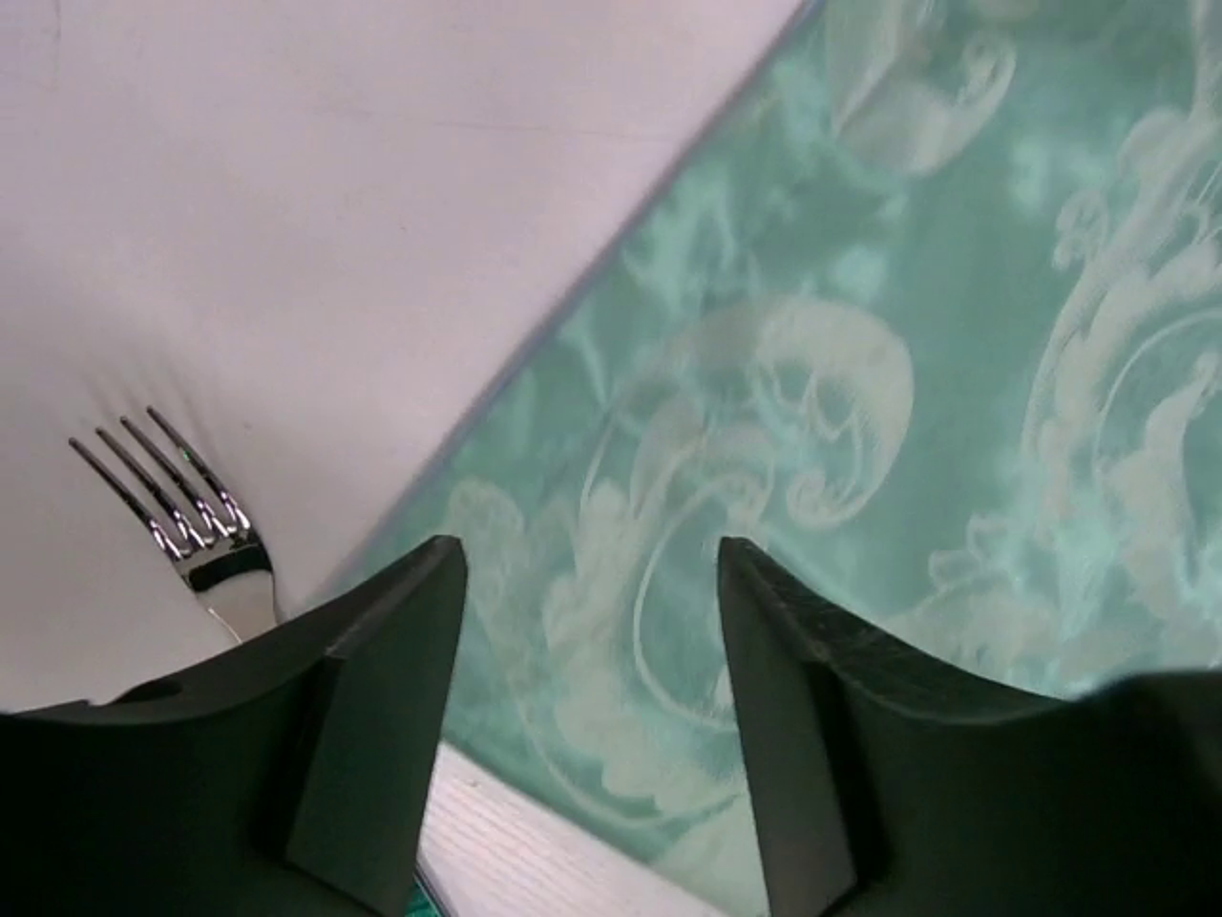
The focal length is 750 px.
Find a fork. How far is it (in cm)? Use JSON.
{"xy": [210, 539], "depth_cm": 21.1}
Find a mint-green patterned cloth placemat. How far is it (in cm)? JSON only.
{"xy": [902, 344], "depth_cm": 25.9}
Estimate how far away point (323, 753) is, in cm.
8.0
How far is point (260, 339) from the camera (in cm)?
21.0
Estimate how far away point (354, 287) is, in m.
0.214
